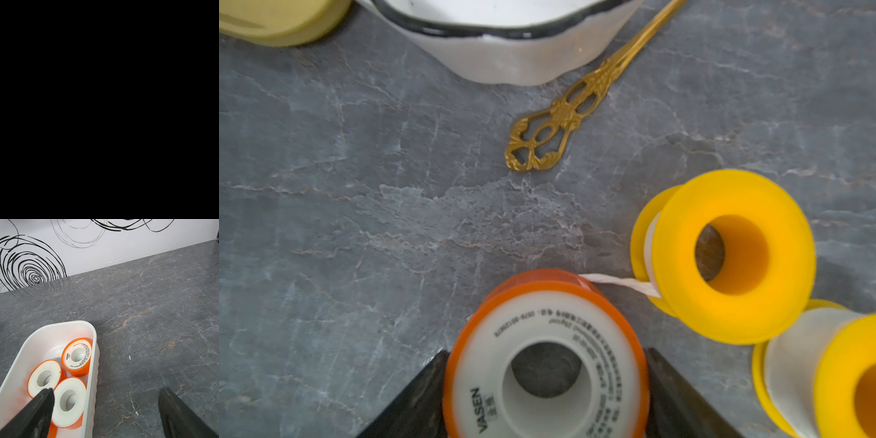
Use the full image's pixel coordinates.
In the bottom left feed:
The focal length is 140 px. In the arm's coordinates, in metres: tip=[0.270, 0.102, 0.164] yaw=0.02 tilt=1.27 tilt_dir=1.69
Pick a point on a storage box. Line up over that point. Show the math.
Storage box: pixel (33, 347)
Spot straight below the gripper: (136, 431)
Error right in the picture: about -0.199 m
Error up in the picture: about 0.135 m
Picture right, in the arm's axes = (cos(yaw), sin(yaw)) = (cos(0.02), sin(0.02)) = (1.000, 0.020)
Picture up, in the arm's axes = (-sin(yaw), cos(yaw)) = (-0.020, 1.000)
Move = error right * picture right + error up * picture up = -0.199 * (1.000, 0.020) + 0.135 * (-0.020, 1.000) = (-0.202, 0.131) m
Goal = tip + move = (0.270, 0.102) + (-0.202, 0.131) = (0.068, 0.233) m
Length of the move = sqrt((-0.202)^2 + 0.131^2) = 0.241 m
Lined up before moving (within 0.02 m)? 0.241 >= 0.02, so no
